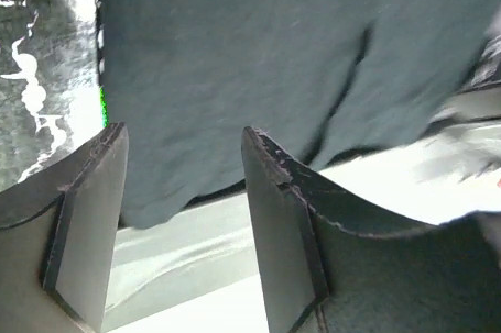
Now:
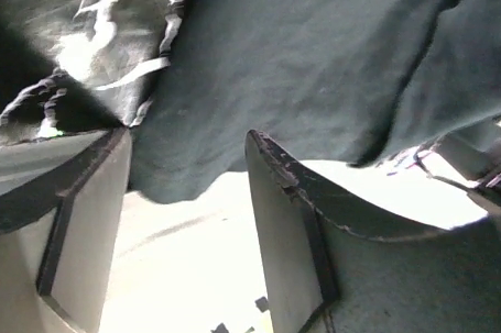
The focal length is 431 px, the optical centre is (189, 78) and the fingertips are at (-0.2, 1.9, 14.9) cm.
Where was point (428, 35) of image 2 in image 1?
[348, 79]
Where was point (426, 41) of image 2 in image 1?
[347, 83]
